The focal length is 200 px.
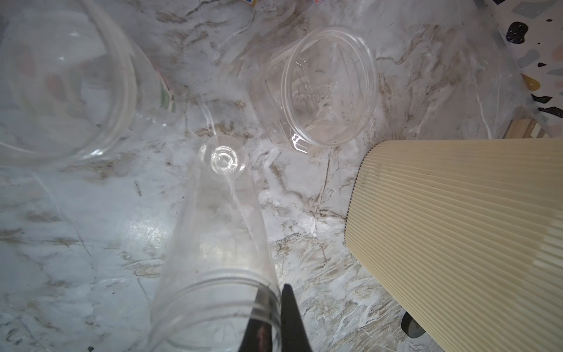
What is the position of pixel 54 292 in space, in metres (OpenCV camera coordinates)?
(-0.250, 0.113, 0.220)

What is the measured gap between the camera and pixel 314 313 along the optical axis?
362 millimetres

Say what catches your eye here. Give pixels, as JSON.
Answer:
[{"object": "clear jar", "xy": [213, 232]}]

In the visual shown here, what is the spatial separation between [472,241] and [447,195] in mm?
43

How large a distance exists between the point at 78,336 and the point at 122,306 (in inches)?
2.22

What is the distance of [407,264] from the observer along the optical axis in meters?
0.22

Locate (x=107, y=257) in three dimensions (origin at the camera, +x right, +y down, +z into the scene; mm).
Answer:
(-198, 80, 229)

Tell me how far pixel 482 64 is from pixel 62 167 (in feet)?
2.06

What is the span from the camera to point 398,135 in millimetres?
327

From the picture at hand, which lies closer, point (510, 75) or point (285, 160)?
point (285, 160)

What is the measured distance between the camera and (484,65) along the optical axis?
35.6cm

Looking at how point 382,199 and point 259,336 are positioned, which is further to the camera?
point 382,199

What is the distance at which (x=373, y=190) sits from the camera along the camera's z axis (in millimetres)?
282

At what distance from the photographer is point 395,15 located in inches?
10.82

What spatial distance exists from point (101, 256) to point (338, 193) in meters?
0.32

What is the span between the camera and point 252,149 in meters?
0.25

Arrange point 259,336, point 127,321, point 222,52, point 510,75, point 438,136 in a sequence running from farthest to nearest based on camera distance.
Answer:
point 510,75 > point 438,136 > point 127,321 > point 222,52 > point 259,336

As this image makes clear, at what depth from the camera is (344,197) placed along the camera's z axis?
31.9 cm
